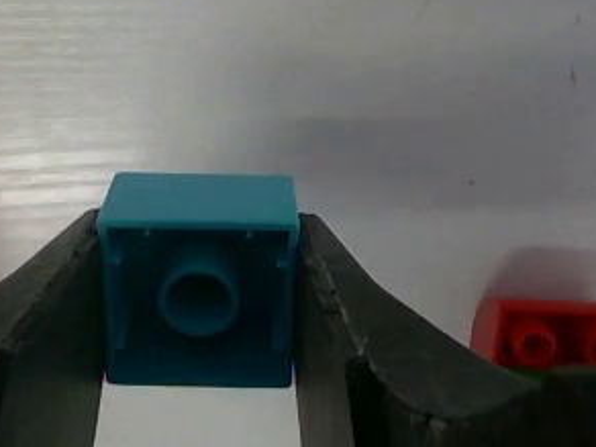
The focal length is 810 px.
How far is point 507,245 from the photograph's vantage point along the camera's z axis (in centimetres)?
20.6

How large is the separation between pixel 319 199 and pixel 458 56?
0.156ft

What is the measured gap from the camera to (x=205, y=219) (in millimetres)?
132

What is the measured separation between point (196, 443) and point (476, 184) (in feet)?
0.334

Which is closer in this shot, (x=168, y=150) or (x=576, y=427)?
(x=576, y=427)

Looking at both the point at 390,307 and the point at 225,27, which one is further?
the point at 225,27

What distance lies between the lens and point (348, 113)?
0.191 m

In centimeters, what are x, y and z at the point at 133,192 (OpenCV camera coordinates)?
(-2.9, -0.6, 14.2)

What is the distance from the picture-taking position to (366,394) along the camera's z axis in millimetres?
73

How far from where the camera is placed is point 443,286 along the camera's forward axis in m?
0.209

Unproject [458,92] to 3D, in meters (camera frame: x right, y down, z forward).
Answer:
(0.038, -0.031, 0.190)

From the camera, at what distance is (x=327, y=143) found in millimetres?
193

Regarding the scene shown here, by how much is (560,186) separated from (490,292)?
0.032m

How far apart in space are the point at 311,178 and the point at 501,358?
61 mm

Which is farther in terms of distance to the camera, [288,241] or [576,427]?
[288,241]

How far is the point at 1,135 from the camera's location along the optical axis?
7.41 inches

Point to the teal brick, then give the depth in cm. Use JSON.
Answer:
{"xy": [199, 305], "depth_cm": 13.6}

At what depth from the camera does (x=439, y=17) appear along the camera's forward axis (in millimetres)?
183
